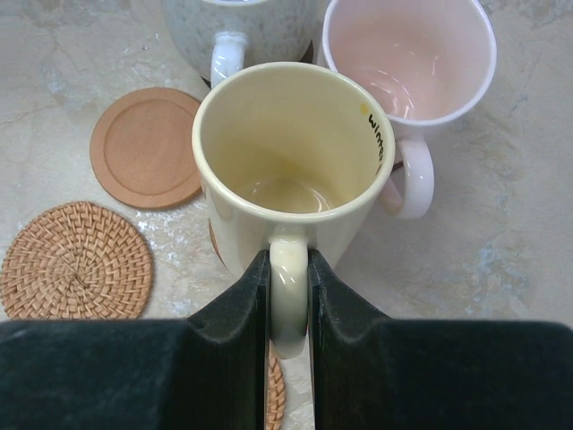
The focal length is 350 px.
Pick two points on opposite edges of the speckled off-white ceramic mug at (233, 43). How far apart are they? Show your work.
Actual size ~ 8.2 cm
Endpoints: (175, 43), (309, 43)
Apparent size = 309 - 175 = 134 px
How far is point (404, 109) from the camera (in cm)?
25.0
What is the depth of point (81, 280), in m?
0.232
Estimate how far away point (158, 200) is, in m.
0.243
